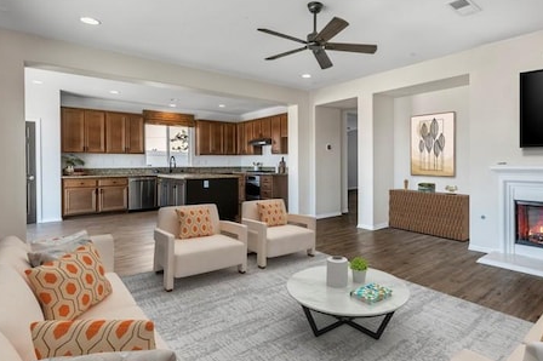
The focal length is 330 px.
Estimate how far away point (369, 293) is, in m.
2.31
